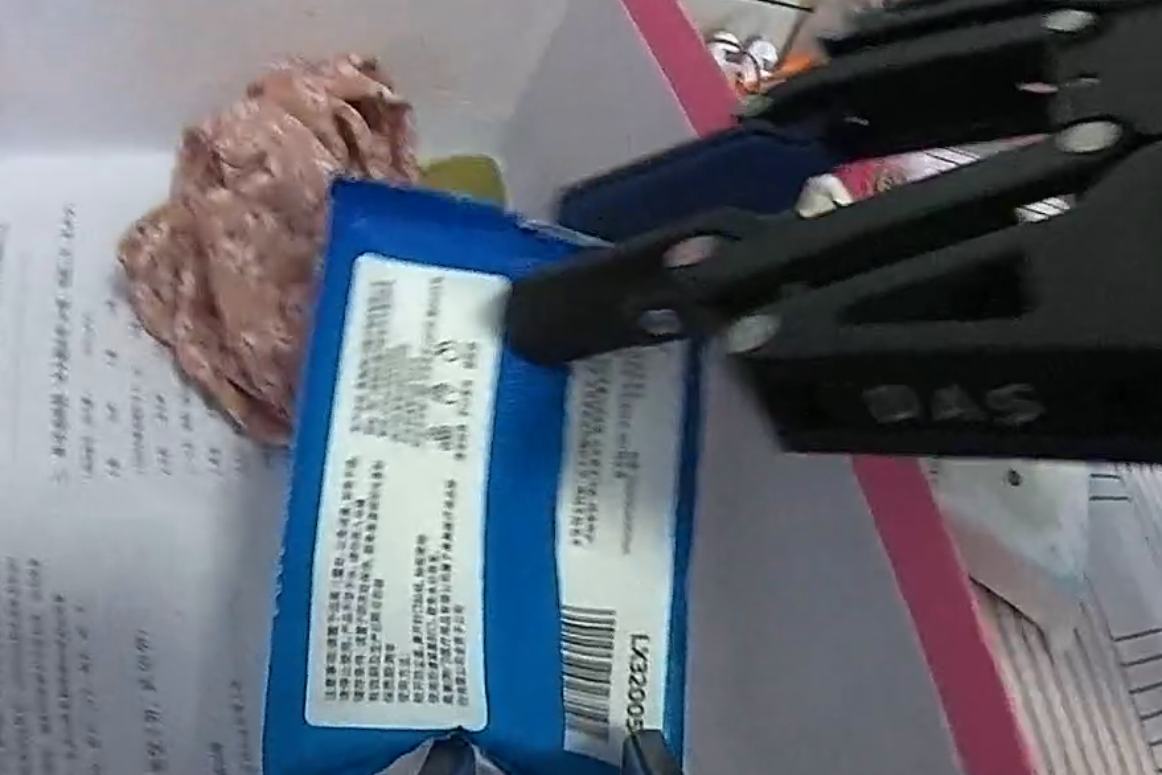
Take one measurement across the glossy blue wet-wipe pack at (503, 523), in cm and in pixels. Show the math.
True size: about 7.1 cm
Endpoints: (288, 497), (688, 546)
Size in pixels = sqrt((688 - 288)^2 + (546 - 497)^2) = 403 px
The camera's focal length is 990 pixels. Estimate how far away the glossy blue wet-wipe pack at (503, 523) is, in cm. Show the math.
Depth = focal length * true size / size in pixels = 990 * 7.1 / 403 = 17.4 cm
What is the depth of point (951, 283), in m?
0.099
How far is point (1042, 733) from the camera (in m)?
0.278
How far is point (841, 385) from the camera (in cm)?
10.5
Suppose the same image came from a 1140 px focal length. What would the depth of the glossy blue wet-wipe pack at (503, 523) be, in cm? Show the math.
Depth = focal length * true size / size in pixels = 1140 * 7.1 / 403 = 20.1 cm
